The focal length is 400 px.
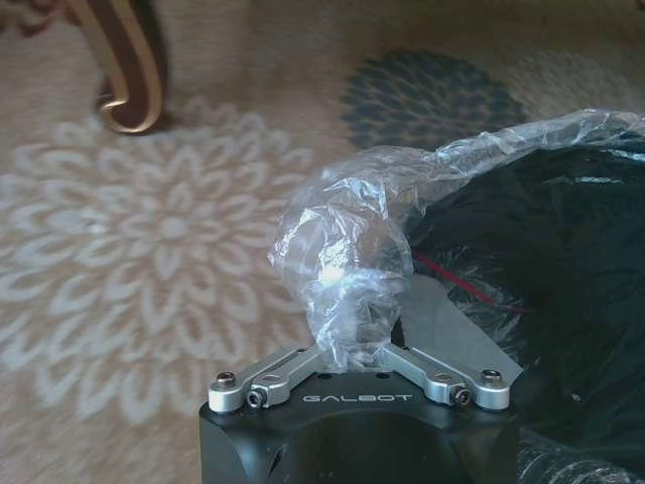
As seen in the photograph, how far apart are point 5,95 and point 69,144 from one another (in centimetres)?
11.9

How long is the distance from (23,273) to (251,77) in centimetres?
42.5

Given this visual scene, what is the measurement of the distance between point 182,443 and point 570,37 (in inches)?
42.88

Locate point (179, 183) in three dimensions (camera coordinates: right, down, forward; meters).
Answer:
(-0.191, -0.086, 0.525)

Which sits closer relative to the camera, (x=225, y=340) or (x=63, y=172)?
(x=225, y=340)

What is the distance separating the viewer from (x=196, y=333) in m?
0.443

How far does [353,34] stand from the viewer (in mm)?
741

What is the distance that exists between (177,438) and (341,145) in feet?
1.457

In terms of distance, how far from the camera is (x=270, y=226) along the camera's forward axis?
52.4 centimetres

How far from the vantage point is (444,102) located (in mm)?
706

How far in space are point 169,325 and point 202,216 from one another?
0.476 feet

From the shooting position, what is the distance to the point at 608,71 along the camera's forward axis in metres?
0.856

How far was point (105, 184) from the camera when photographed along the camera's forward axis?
503 millimetres

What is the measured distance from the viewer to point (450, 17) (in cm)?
83.3

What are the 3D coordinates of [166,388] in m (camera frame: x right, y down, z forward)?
(-0.165, 0.147, 0.412)

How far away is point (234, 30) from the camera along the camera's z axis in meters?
0.679

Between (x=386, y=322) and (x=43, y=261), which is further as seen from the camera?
(x=43, y=261)

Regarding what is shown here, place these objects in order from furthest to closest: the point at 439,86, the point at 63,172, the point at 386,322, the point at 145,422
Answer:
the point at 439,86, the point at 63,172, the point at 145,422, the point at 386,322

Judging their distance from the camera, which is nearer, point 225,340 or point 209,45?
point 225,340

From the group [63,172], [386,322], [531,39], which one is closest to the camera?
[386,322]

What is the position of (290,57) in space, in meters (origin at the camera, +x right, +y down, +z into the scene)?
(-0.058, -0.326, 0.677)

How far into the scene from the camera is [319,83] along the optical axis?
0.663m

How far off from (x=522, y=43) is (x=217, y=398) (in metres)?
0.978
